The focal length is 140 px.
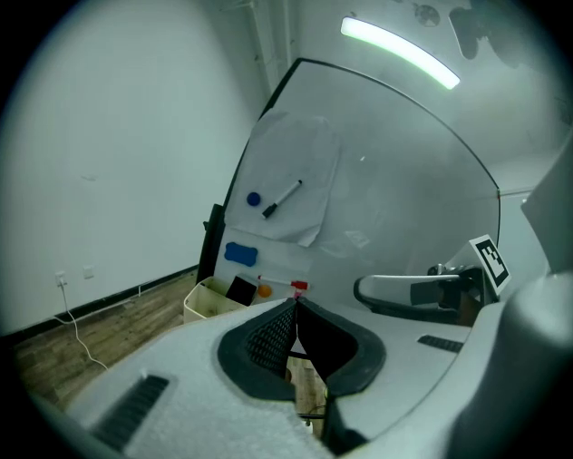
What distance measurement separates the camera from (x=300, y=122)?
0.27 metres

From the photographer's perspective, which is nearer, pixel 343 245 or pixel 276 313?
pixel 276 313

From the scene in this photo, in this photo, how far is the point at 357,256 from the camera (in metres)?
0.28

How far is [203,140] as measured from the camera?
1270 mm

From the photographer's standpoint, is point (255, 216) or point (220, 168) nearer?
point (255, 216)

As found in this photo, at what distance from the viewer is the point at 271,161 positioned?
0.944 feet

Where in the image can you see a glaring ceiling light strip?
(395, 50)

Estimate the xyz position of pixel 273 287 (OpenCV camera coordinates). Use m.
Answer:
(-0.030, 0.130, 0.295)

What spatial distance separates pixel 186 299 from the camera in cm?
21.5

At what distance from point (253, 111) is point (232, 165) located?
0.97m

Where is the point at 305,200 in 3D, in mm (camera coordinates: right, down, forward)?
(41, -63, 286)

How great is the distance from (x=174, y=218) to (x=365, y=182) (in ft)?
5.72

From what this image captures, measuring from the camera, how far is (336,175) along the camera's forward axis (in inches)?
11.16

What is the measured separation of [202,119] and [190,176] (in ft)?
2.16

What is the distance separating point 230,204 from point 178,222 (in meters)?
1.55

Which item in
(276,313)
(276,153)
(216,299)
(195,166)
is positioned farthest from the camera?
(195,166)

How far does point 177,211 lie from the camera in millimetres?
1295

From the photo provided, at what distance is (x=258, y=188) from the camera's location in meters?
0.29
